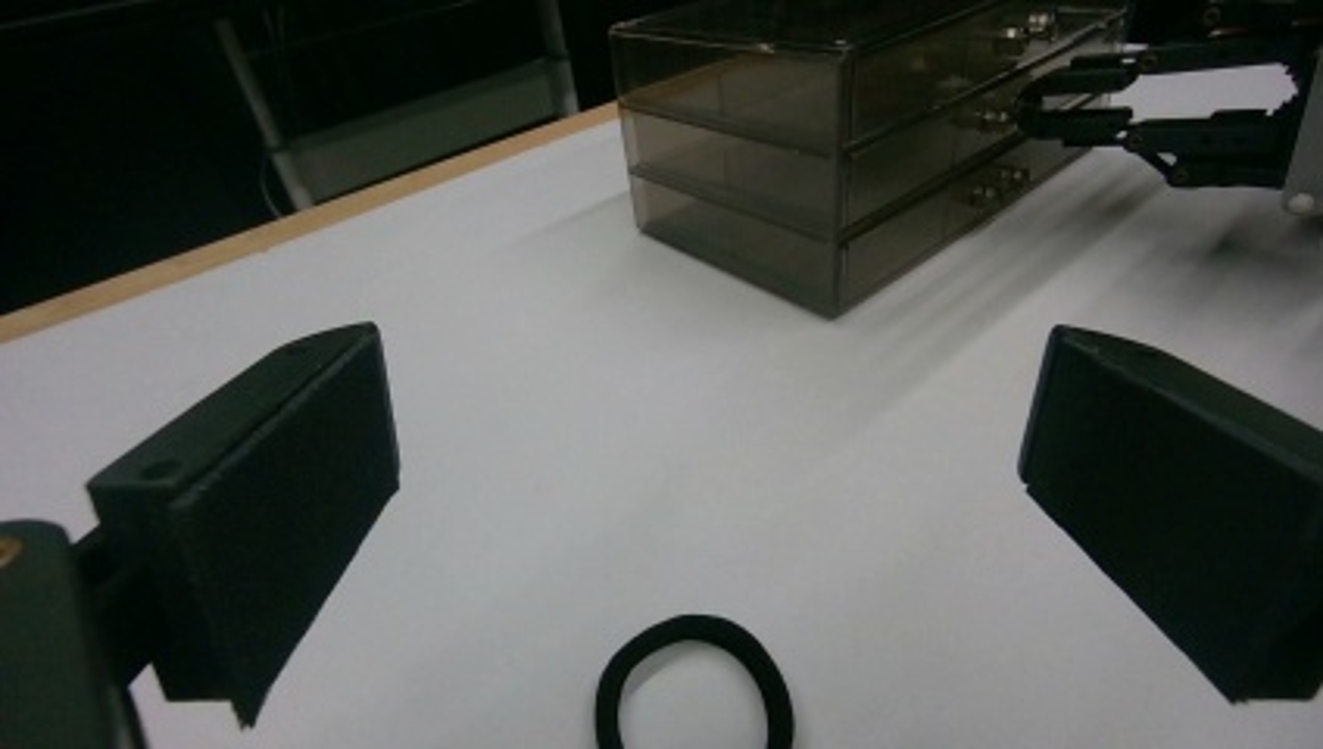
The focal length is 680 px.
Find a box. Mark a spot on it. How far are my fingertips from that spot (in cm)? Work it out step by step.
Where the fingertips would meet: at (691, 345), depth ≈ 10.8 cm
Box: at (828, 148), depth ≈ 24.3 cm
Forward = object depth - fingertip depth = 24.3 - 10.8 = 13.5 cm
Right of the fingertips ≈ 5.5 cm
Down from the fingertips ≈ -7.7 cm
Total distance = √(forward² + right² + down²) = √(13.5² + 5.5² + (-7.7)²) = 16.5 cm
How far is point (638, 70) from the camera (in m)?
0.305
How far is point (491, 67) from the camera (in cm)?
206.0
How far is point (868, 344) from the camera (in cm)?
27.0
